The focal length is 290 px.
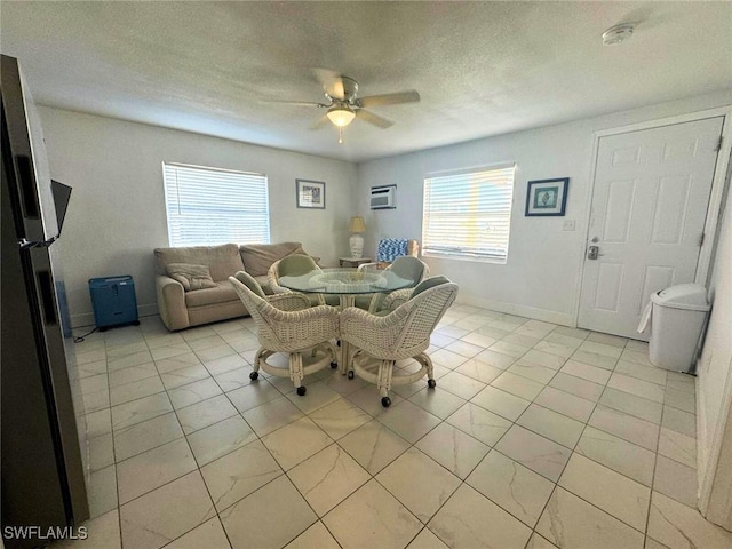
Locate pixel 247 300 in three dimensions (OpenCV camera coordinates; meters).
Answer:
(-0.79, 0.17, 1.94)

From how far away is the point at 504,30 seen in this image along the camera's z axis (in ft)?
5.51

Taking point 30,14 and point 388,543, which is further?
point 30,14

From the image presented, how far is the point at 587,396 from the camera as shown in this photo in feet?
6.89

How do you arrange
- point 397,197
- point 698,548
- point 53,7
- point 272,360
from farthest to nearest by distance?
point 397,197, point 272,360, point 53,7, point 698,548

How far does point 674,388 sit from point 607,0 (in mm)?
2599

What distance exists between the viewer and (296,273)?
321 centimetres

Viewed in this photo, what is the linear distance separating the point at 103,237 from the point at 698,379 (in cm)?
584

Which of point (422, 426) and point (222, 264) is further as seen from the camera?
point (222, 264)

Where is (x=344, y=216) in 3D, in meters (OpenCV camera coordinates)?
(-0.41, -1.12, 5.67)

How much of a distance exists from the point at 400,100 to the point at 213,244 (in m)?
3.37

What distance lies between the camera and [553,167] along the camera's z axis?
11.3 feet

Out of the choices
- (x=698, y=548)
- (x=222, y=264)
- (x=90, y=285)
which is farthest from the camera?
(x=222, y=264)

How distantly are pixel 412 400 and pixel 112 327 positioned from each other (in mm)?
3462

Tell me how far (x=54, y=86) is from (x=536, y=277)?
520 cm

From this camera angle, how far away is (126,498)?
4.29ft

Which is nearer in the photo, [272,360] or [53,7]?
[53,7]

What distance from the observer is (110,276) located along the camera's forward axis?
11.4 ft

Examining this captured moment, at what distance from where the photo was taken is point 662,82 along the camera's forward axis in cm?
231

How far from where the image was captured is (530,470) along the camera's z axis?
57.9 inches

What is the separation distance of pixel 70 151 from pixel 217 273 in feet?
6.32

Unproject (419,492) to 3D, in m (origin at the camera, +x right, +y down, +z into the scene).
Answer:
(0.24, 1.00, 1.34)

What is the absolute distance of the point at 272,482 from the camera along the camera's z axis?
1.39 metres
